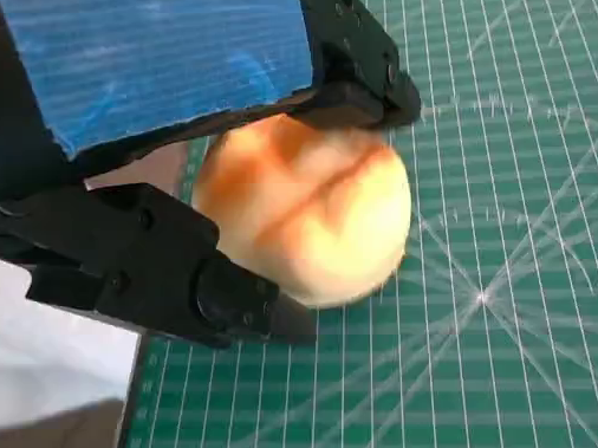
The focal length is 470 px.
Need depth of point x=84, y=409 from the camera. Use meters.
It's about 0.176 meters away.
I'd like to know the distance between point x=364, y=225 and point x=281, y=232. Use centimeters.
I get 2.3 centimeters.
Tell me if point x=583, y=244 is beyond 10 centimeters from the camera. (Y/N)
Y
